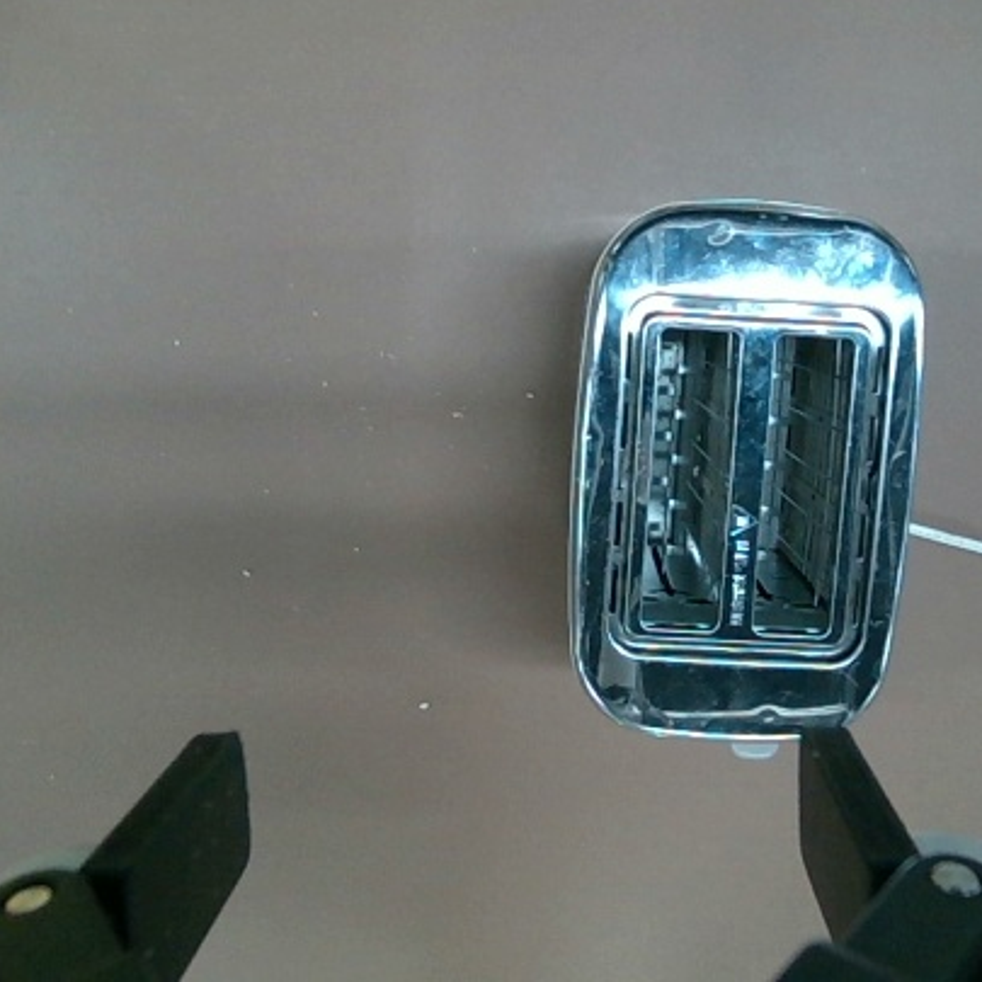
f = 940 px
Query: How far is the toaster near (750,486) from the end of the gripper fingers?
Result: 0.273 metres
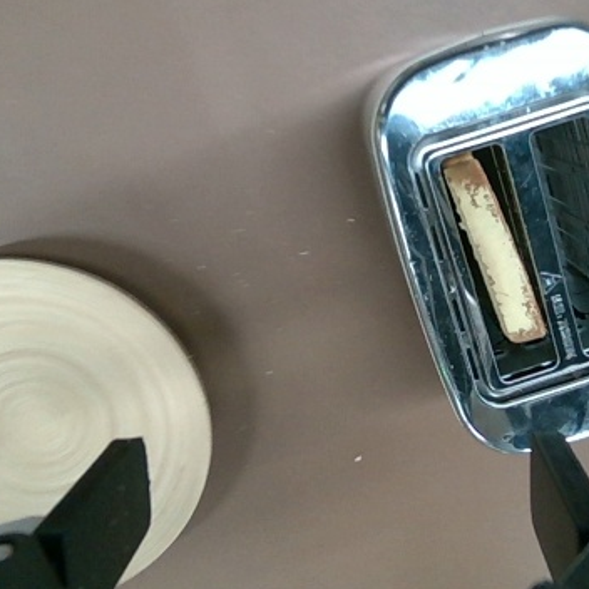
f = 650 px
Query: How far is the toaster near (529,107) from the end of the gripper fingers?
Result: 0.237 metres
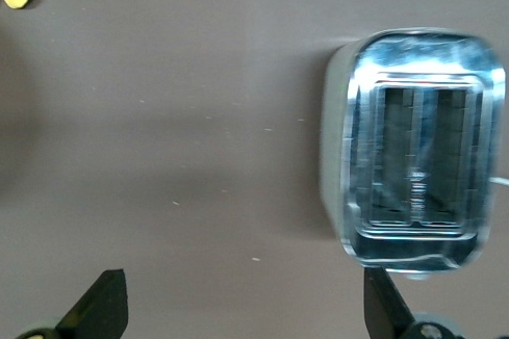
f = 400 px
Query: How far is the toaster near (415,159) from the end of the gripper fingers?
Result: 0.284 metres
